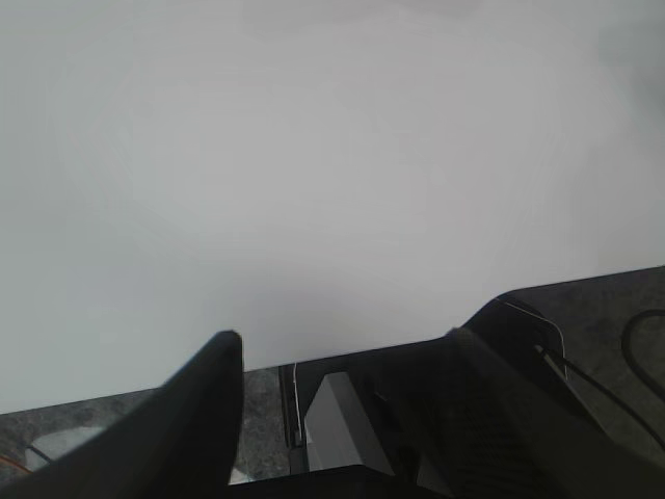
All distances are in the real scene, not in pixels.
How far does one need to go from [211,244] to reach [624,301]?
4.864ft

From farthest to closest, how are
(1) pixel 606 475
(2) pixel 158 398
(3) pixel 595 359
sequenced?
(3) pixel 595 359, (2) pixel 158 398, (1) pixel 606 475

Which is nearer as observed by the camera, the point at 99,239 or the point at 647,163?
the point at 99,239

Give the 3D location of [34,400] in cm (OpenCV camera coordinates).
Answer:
(-18.0, 10.2, 31.1)

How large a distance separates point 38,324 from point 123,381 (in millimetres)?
61

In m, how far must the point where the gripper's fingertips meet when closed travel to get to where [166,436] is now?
0.052

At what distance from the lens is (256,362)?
329mm

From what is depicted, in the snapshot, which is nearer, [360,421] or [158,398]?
[158,398]

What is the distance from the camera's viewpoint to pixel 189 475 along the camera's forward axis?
8.2cm

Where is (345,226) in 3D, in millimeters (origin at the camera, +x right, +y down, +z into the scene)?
(8, -4, 340)

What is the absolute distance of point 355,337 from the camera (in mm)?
338

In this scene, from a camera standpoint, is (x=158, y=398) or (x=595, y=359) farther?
(x=595, y=359)

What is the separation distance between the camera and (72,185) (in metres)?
0.319

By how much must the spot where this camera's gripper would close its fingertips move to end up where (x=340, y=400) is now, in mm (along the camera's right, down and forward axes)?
(12, 280, 830)

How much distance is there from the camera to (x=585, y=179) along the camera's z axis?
14.29 inches

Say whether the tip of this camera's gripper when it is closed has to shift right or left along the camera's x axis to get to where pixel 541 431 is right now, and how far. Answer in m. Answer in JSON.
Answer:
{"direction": "right", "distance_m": 0.029}

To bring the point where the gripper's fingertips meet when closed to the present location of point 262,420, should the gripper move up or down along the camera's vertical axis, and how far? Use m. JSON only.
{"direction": "down", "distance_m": 0.422}

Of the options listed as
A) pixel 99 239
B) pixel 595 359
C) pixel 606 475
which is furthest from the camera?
pixel 595 359

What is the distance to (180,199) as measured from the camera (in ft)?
1.072

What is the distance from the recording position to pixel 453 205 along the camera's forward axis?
0.350m

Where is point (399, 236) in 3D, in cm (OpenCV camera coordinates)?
(4.5, 0.3, 34.4)

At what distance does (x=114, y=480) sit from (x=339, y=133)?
0.296 meters

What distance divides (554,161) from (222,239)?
234 mm

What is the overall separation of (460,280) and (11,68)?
315 millimetres

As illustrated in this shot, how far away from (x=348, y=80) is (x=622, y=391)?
4.919 feet

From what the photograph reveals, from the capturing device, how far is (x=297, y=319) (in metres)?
0.333

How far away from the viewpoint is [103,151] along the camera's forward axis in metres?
0.322
